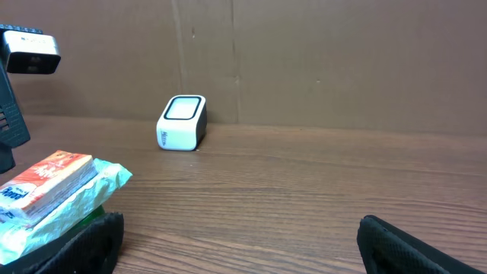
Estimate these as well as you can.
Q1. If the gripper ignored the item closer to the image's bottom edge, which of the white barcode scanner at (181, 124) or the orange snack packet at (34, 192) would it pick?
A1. The white barcode scanner.

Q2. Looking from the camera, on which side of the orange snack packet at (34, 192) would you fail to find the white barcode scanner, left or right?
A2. Left.

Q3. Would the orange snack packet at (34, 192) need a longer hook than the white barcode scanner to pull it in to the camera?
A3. No.

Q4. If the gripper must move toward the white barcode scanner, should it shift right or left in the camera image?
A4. Left.

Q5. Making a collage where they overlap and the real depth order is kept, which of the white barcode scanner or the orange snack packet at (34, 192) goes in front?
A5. The orange snack packet.

